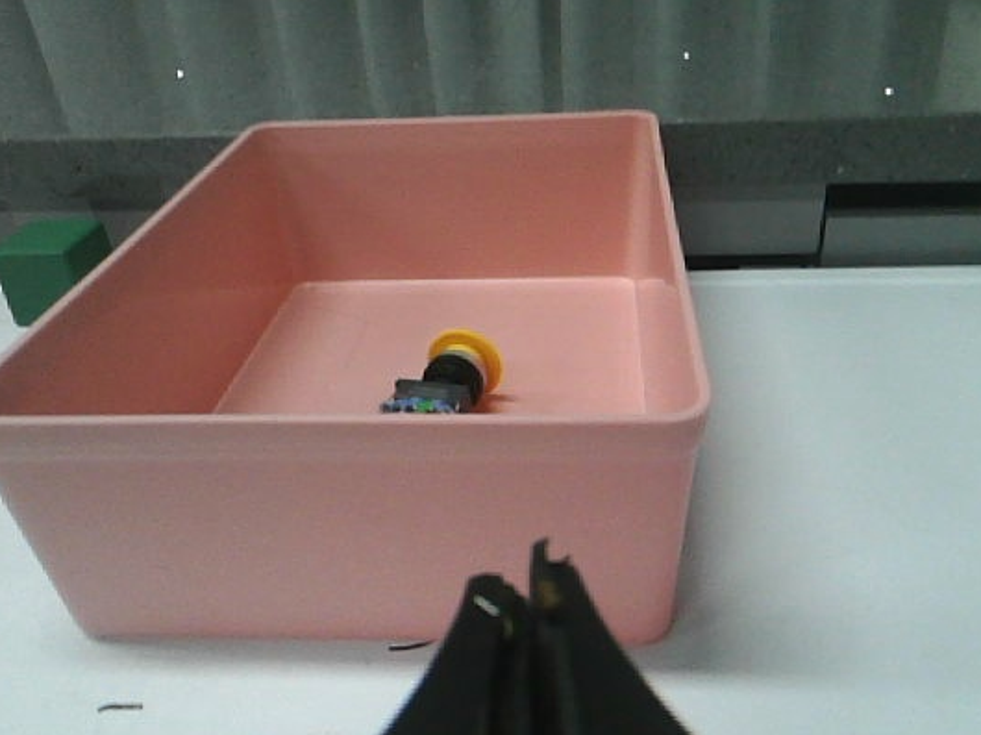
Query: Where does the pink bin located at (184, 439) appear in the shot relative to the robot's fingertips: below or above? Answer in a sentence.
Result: In the shot, the pink bin located at (184, 439) is above the robot's fingertips.
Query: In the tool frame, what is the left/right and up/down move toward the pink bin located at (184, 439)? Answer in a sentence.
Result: The in-plane displacement from the gripper axis to the pink bin located at (184, 439) amounts to 103 millimeters left and 41 millimeters down.
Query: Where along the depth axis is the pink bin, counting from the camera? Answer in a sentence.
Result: Relative to the camera, the pink bin sits at a depth of 279 millimeters.
